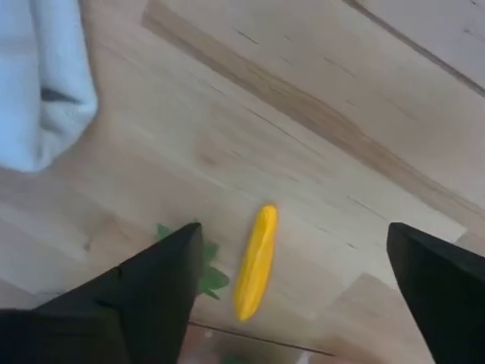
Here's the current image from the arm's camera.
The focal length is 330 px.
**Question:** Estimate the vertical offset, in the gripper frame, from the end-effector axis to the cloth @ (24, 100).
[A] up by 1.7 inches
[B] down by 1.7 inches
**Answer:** [A]

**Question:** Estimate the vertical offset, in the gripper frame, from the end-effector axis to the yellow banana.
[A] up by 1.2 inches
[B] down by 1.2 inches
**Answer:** [B]

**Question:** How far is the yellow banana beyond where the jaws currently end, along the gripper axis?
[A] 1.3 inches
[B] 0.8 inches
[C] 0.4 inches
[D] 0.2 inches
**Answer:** [A]

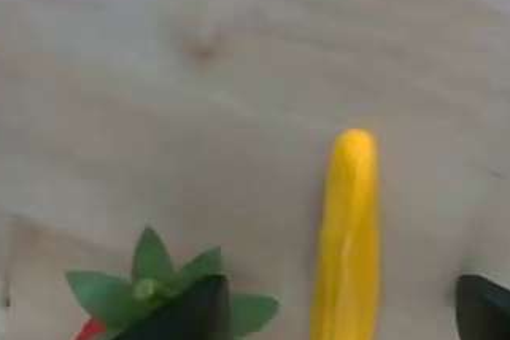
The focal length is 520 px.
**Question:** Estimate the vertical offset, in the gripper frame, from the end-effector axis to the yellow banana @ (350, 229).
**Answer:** Up by 0.7 inches

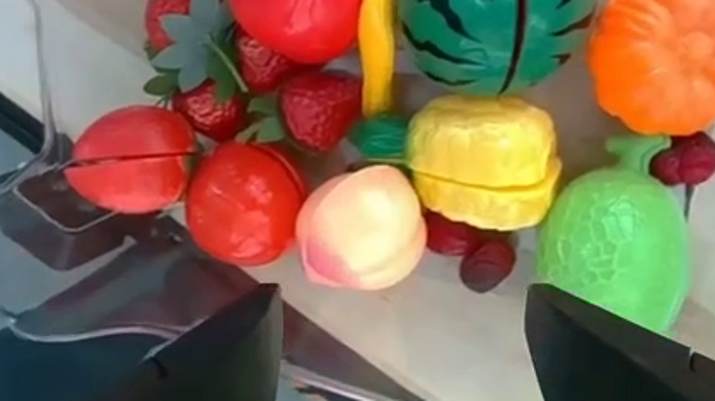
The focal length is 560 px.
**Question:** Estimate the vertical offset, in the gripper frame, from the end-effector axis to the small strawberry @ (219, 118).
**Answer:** Up by 0.4 inches

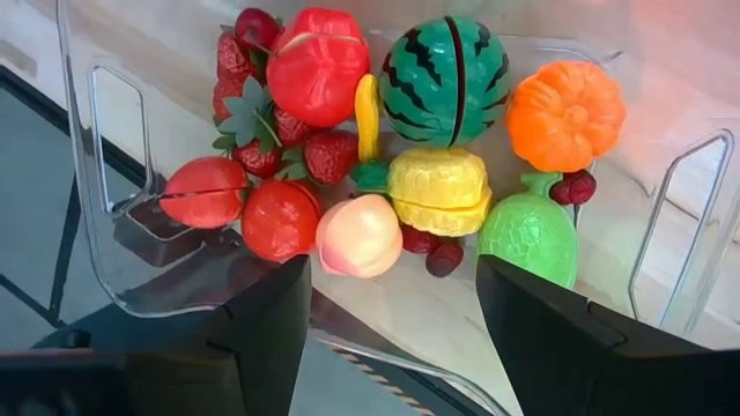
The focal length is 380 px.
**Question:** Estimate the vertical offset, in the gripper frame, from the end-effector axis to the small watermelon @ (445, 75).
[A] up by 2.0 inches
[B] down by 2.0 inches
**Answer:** [A]

